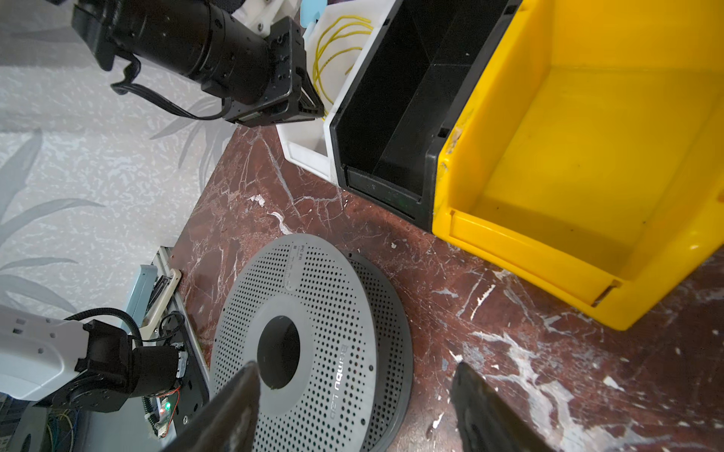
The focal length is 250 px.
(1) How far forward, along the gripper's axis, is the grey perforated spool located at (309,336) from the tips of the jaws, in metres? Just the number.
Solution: 0.086
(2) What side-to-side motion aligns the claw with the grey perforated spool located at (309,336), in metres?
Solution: 0.033 left
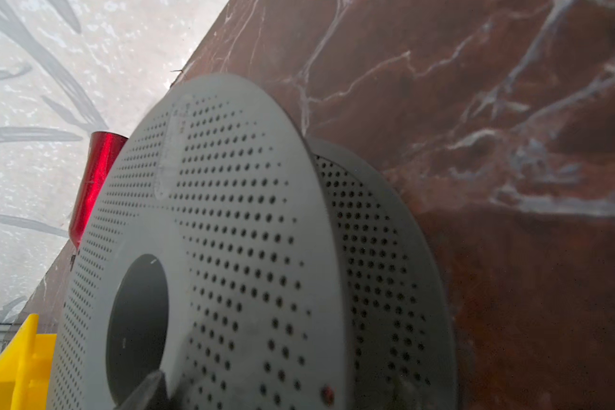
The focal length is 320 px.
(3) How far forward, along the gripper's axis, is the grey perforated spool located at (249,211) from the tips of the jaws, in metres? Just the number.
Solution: 0.019
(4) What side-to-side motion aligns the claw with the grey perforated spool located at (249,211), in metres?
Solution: 0.006 left
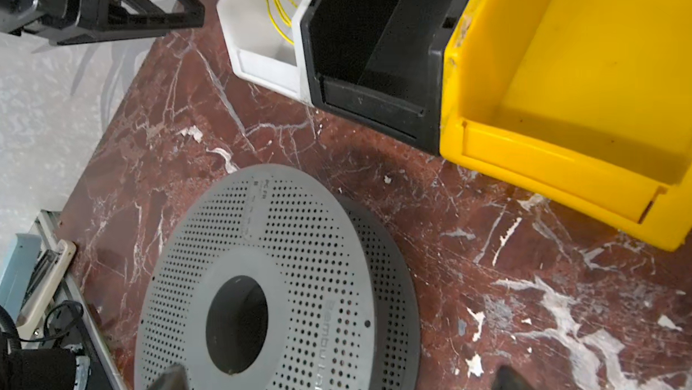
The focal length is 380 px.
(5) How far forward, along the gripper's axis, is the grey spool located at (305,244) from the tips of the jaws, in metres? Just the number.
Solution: 0.124
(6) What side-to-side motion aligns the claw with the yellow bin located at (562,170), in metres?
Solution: 0.117 right
